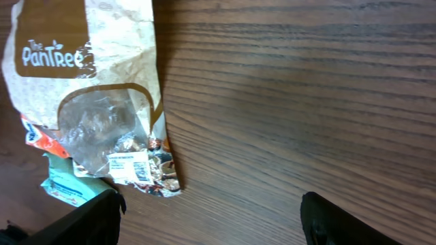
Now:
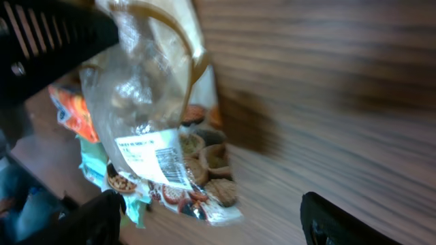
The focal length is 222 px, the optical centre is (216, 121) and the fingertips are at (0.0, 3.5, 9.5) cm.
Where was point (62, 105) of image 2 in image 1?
[33, 128]
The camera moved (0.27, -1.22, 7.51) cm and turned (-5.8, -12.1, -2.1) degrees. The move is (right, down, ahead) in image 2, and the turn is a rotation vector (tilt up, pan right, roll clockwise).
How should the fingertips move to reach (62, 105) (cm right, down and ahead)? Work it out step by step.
Same point in image 1: (33, 128)
Lens distortion: small
Corrected for the turn = (33, 128) rotated by (5.8, 12.1, 2.1) degrees = (101, 101)
Shift in x = 101 - 62 = 39 px
Pixels from centre = 101 - 216 = -115 px
Depth = (focal length * move right - pixels from centre * move ahead) / shift = (222 * 0.27 - (-115) * 7.51) / 39 = (59.94 - (-863.65)) / 39 = 923.59 / 39 = 23.7 cm
Right of the camera ≈ -16.6 cm
Down from the camera ≈ -1.7 cm
From the fingertips = (right, down, depth) - fingertips = (-16.6, -1.7, 23.7) - (0.0, 3.5, 9.5) = (-16.6, -5.2, 14.2) cm
Between the fingers? no
